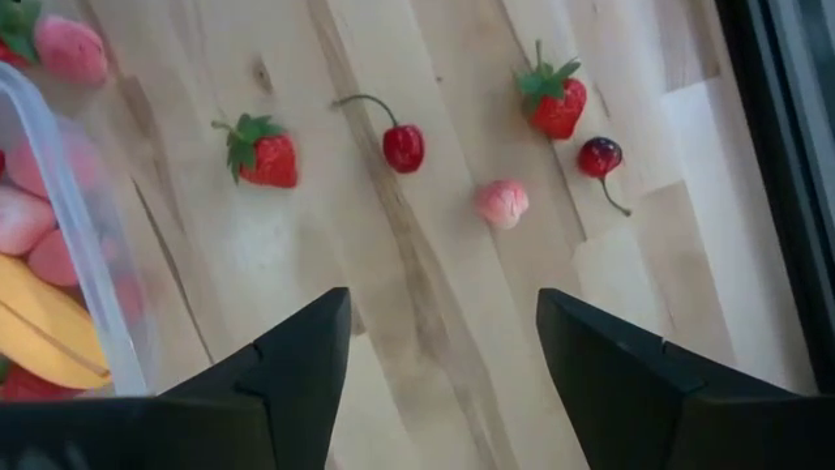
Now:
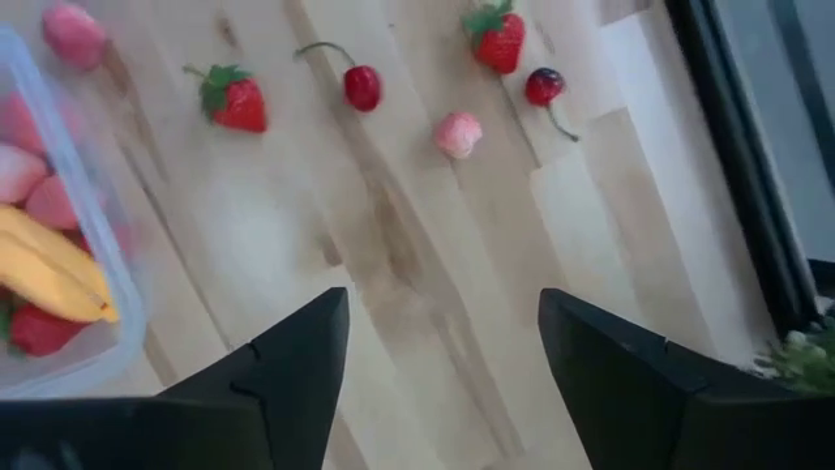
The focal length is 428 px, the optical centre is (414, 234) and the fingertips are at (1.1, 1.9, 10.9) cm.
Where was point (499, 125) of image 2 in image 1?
[546, 192]
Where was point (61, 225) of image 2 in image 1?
[62, 281]
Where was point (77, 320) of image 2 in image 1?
[72, 386]
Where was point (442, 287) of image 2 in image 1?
[470, 362]
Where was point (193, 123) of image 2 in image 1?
[217, 173]
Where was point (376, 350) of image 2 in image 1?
[391, 425]
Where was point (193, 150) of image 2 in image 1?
[215, 203]
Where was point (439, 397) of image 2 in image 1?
out of view
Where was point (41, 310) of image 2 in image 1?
[33, 375]
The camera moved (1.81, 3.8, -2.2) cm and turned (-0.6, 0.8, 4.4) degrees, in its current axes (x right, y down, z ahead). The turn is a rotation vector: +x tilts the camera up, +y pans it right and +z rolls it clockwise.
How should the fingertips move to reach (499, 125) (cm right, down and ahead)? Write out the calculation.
Match in image 1: (546, 192)
Lens distortion: small
Without the rotation = (546, 192) rotated by (0.6, -0.8, -4.4) degrees = (536, 178)
Disparity in y = 178 - 125 = 53 px
Pixels from centre = 178 - 234 = -56 px
Depth = (focal length * move down - pixels from centre * move ahead) / disparity = (428 * 3.8 - (-56) * (-2.2)) / 53 = (1626.4 - 123.2) / 53 = 1503.2 / 53 = 28.4 cm
Right of the camera = (x - centre x) * depth / focal length = (499 - 414) * 28.4 / 428 = 5.6 cm
Down from the camera = (y - centre y) * depth / focal length = (125 - 234) * 28.4 / 428 = -7.2 cm
Offset = (right, down, depth) - fingertips = (5.6, -7.2, 28.4) - (1.1, 1.9, 10.9) = (4.5, -9.1, 17.5) cm
Would the fingertips close on that exact spot? no
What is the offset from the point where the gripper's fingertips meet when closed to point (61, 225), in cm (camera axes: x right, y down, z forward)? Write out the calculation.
Match in image 1: (62, 281)
Lens distortion: small
Without the rotation = (62, 281) rotated by (0.6, -0.8, -4.4) degrees = (57, 304)
Disparity in y = 304 - 225 = 79 px
Pixels from centre = 304 - 234 = 70 px
Depth = (focal length * move down - pixels from centre * move ahead) / disparity = (428 * 3.8 - 70 * (-2.2)) / 79 = (1626.4 - (-154)) / 79 = 1780.4 / 79 = 22.5 cm
Right of the camera ~ -18.8 cm
Down from the camera ~ -0.5 cm
Offset = (right, down, depth) - fingertips = (-18.8, -0.5, 22.5) - (1.1, 1.9, 10.9) = (-19.9, -2.4, 11.6) cm
Would the fingertips close on that exact spot? no
